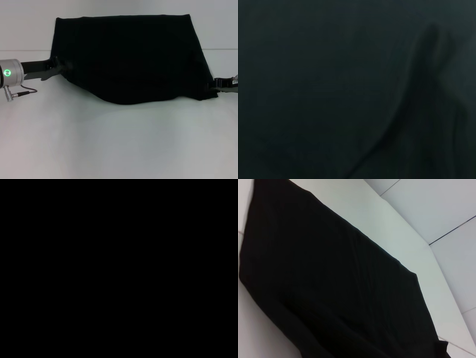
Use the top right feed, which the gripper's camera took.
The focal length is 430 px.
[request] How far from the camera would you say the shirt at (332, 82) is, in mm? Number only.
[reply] 302
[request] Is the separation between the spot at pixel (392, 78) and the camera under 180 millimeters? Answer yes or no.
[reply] No.
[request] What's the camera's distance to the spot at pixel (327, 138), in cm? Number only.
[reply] 27.8
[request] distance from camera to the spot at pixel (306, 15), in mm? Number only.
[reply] 351
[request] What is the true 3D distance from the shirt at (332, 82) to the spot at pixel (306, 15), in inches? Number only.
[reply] 3.0
